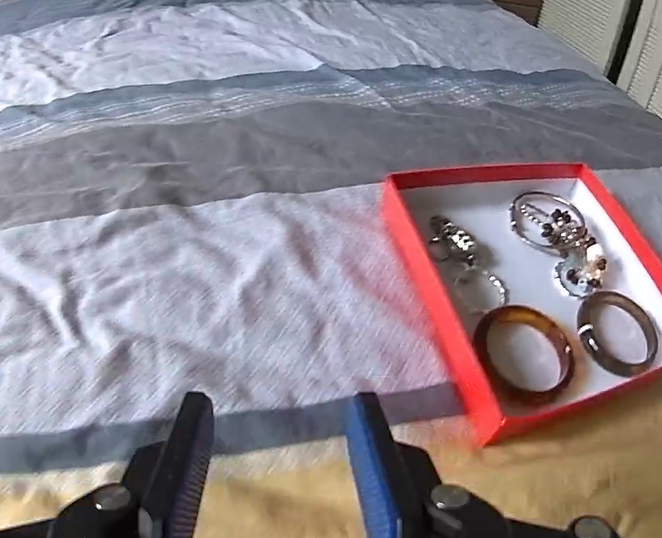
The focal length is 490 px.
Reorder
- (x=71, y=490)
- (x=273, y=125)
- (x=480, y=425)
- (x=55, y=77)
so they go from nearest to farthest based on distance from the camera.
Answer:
1. (x=71, y=490)
2. (x=480, y=425)
3. (x=273, y=125)
4. (x=55, y=77)

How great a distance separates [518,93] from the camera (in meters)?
0.61

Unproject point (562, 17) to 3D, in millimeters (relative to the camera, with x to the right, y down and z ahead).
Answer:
(877, -924, 1491)

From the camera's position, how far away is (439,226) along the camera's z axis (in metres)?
0.38

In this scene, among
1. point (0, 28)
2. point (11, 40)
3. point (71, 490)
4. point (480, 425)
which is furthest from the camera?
point (0, 28)

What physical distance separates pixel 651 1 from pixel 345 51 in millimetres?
1214

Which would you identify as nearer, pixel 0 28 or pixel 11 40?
pixel 11 40

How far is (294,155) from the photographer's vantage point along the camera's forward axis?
0.43m

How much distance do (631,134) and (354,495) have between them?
0.60 meters

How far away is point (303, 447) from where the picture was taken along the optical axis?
0.25 meters

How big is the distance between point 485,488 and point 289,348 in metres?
0.14

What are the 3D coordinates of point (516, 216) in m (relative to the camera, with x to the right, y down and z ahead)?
(0.161, -0.045, 0.400)

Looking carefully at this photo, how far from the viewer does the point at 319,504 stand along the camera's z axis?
0.762ft

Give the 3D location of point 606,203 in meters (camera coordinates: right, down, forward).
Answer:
(0.249, -0.059, 0.387)

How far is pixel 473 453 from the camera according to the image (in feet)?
0.86

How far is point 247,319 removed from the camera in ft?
1.01

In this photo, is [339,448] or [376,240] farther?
[376,240]

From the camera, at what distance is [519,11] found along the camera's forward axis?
1.57 m

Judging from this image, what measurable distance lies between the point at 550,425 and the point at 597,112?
52.6 cm

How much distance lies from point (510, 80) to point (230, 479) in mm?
638

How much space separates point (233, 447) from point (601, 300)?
0.29 metres

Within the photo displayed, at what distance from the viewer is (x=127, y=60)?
583 millimetres

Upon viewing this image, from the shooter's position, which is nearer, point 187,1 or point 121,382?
point 121,382
